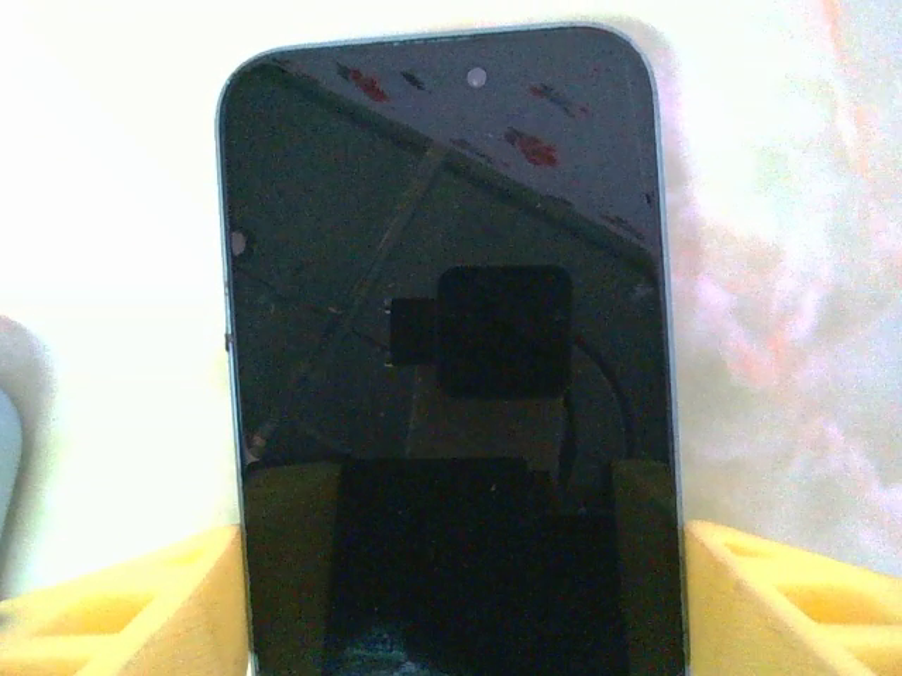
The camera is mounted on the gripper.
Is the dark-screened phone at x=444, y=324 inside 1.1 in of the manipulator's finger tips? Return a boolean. false
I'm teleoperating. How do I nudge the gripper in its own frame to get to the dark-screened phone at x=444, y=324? left: 0.1 in, up: 1.4 in, forward: 0.6 in
